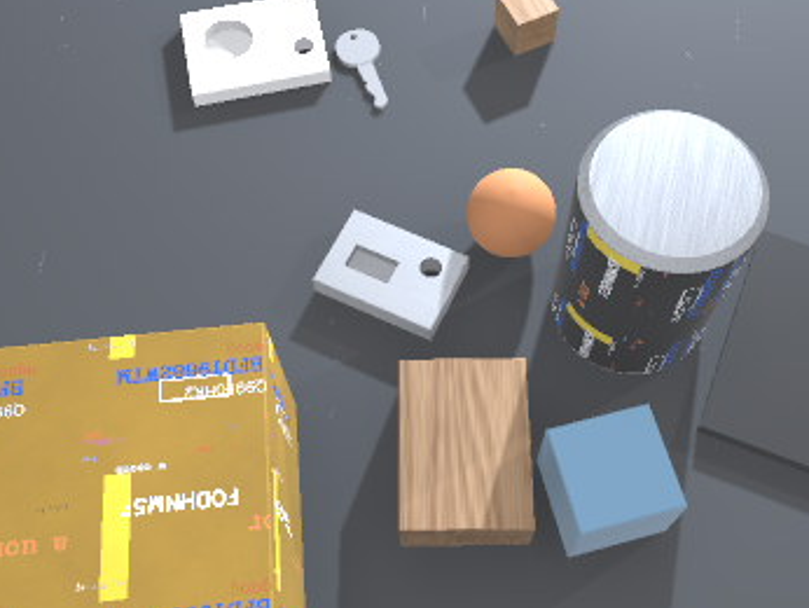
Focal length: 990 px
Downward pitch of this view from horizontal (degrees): 64
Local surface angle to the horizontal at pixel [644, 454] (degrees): 0
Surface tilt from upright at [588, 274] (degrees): 0
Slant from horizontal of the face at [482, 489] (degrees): 0
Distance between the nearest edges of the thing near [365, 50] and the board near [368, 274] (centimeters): 7.0
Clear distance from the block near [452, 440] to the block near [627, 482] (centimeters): 0.5
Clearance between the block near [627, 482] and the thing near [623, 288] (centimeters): 2.9
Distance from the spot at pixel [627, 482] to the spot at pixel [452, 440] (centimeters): 7.5
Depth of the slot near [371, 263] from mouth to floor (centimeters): 0.6
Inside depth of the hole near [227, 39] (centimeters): 0.8
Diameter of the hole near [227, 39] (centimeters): 2.9
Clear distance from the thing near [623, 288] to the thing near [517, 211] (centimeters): 1.0
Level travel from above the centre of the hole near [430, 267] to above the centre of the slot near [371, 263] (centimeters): 2.8
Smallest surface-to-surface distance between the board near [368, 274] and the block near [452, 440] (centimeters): 2.2
